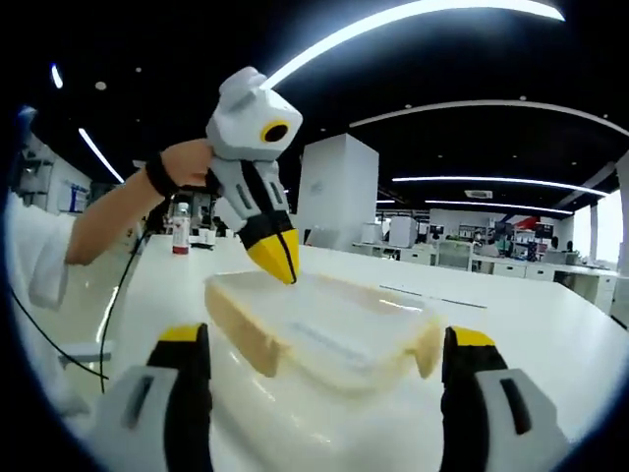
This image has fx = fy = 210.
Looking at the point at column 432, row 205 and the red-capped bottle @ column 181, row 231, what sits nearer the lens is the red-capped bottle @ column 181, row 231.
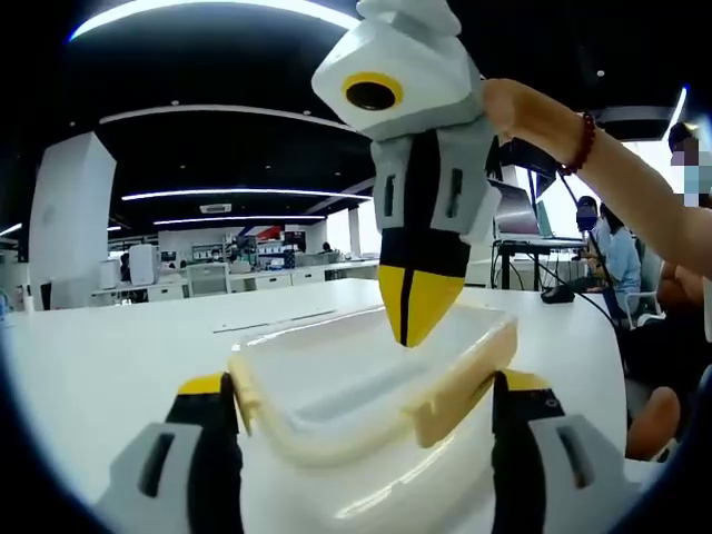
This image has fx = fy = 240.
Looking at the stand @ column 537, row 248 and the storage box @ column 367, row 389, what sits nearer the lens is the storage box.
